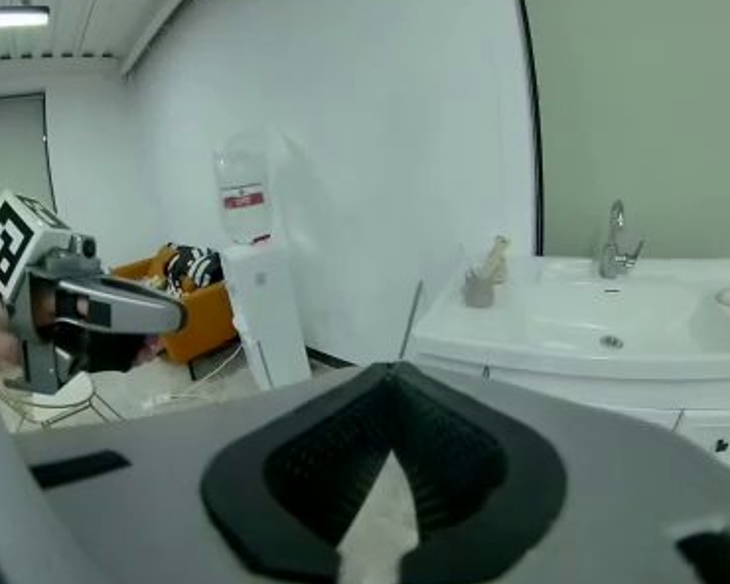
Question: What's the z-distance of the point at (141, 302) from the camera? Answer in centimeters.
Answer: It's roughly 20.5 cm from the lens.

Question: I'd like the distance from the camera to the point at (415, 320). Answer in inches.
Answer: Depth: 54.6 in.

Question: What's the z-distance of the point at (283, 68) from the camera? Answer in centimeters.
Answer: Depth: 124.7 cm.

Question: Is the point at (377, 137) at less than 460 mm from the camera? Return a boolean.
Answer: False

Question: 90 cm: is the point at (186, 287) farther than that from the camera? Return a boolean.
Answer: True

